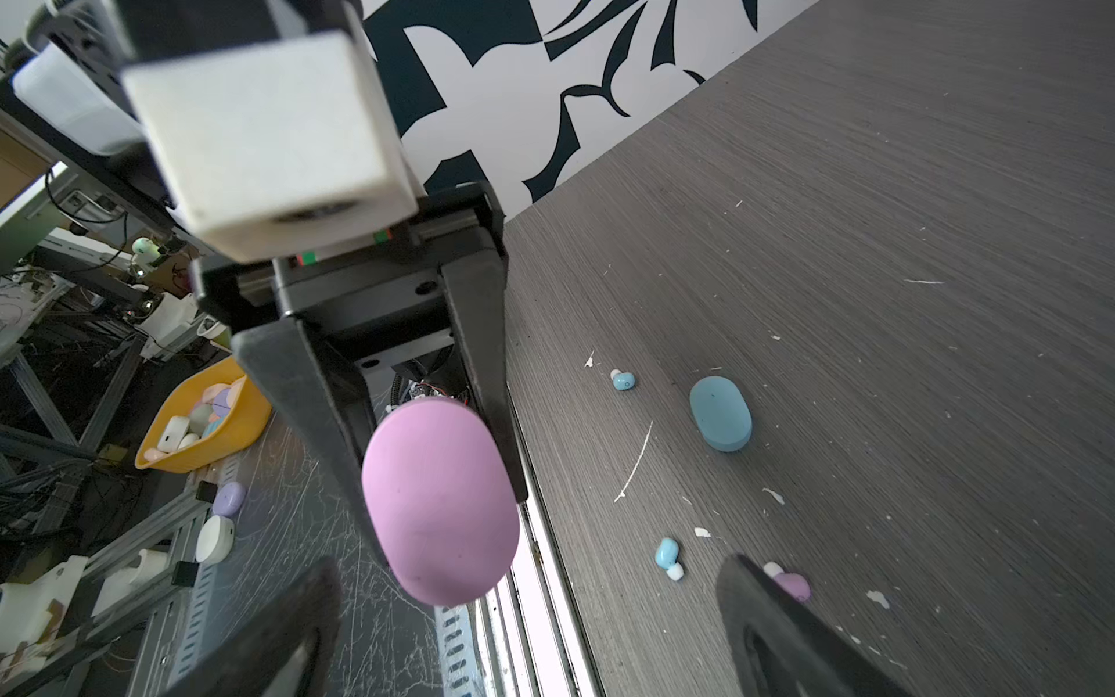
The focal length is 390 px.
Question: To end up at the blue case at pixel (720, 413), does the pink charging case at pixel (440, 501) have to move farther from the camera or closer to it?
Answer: farther

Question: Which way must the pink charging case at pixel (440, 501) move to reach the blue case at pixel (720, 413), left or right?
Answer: right

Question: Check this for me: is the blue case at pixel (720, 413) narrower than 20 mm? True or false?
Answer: false

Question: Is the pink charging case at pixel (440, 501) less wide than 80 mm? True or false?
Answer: true

